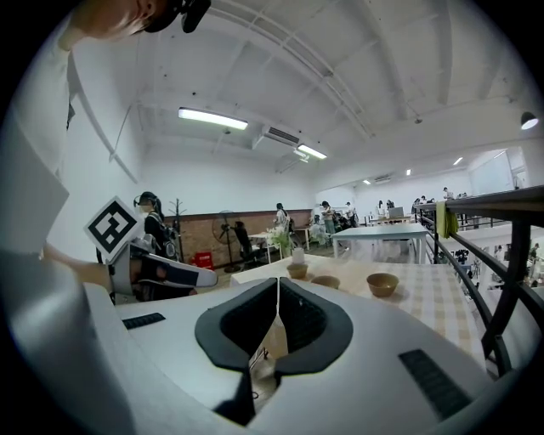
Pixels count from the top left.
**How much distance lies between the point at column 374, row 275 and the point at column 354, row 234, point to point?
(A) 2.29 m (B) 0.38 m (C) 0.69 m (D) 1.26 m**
D

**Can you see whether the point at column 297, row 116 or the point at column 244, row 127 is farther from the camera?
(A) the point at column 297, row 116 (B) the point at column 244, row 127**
A

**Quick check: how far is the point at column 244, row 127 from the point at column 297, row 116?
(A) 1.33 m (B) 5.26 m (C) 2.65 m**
A

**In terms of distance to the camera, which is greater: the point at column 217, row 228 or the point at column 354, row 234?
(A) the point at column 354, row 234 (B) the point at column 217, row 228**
B

